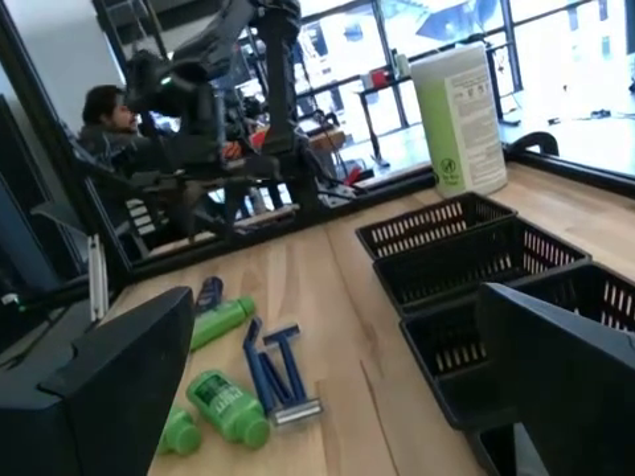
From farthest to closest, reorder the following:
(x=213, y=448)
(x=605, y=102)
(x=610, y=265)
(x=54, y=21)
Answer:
1. (x=605, y=102)
2. (x=54, y=21)
3. (x=610, y=265)
4. (x=213, y=448)

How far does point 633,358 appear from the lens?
0.068 meters

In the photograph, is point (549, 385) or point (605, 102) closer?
point (549, 385)

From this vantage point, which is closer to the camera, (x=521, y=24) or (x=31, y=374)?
(x=31, y=374)

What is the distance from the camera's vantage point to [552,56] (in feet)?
13.168

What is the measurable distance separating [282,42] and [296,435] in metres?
0.625

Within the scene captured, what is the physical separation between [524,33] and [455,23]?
2.052ft

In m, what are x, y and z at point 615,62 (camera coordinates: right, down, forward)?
(2.690, -1.581, 3.939)

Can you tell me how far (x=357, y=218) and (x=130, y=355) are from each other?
2.171 ft

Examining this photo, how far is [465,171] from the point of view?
64.4cm

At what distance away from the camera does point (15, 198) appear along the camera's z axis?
9.617ft

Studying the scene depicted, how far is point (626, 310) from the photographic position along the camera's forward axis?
298mm

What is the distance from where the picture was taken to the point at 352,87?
4224 mm

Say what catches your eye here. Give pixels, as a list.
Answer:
- person [110, 111]

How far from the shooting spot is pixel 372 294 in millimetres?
486

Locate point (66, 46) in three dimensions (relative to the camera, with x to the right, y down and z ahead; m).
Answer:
(-1.802, -1.374, 3.025)

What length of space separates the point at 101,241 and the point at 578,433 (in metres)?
0.766

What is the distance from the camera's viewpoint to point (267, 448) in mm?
321
